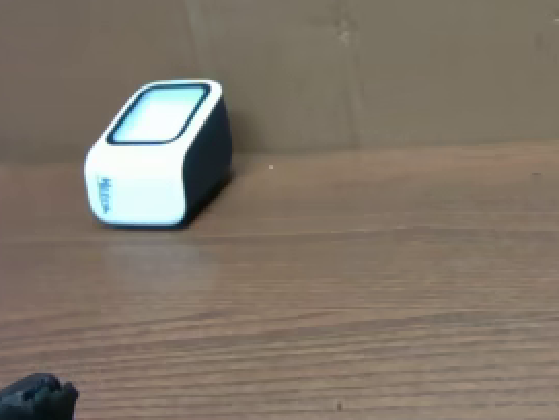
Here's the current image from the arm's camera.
The range from the camera to the spot at (72, 266) is 55.6 centimeters.
From the lens, the spot at (529, 248) is about 44.4 centimeters away.
From the viewpoint of this photo, the spot at (533, 348) is 35.8 centimeters away.
